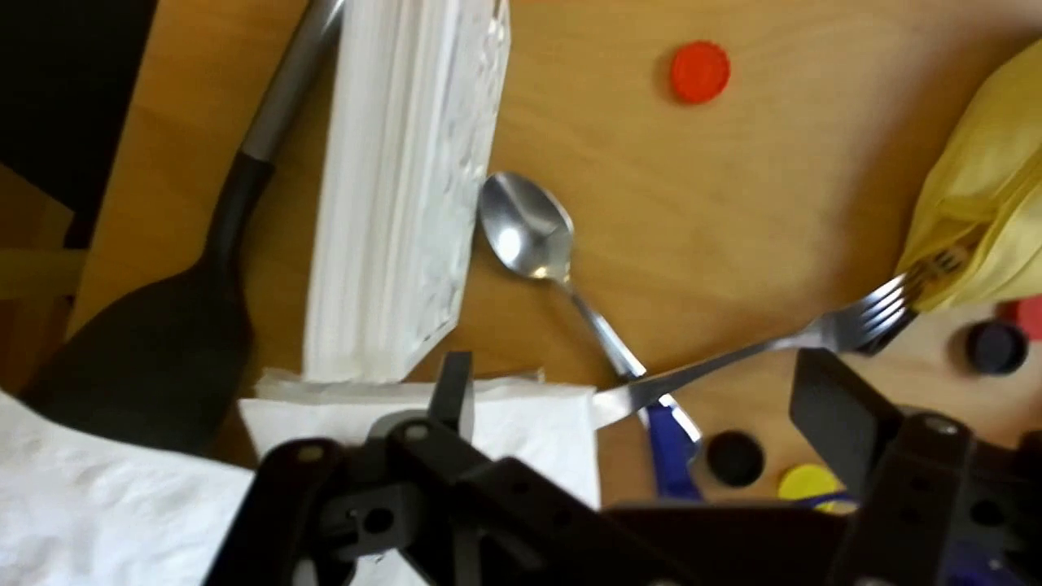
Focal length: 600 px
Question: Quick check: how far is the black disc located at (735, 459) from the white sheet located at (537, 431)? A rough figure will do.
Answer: Looks like 14 centimeters.

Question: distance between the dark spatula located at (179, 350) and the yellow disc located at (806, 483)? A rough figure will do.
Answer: Approximately 35 centimeters.

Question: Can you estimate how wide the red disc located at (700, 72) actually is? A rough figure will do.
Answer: 3 centimeters, roughly.

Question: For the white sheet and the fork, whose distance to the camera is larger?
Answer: The fork lies farther out.

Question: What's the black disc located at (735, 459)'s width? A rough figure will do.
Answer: 3 centimeters or so.

